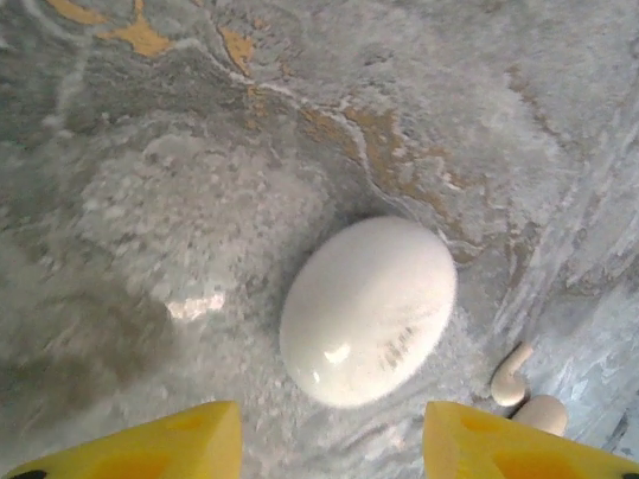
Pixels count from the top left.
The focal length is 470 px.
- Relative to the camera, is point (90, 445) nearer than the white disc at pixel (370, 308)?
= yes
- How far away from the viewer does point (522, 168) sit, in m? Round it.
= 0.16
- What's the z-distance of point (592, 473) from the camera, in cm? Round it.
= 6
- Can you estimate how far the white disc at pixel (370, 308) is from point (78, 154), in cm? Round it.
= 6
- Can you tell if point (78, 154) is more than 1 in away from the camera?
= yes
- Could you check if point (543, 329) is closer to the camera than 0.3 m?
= yes
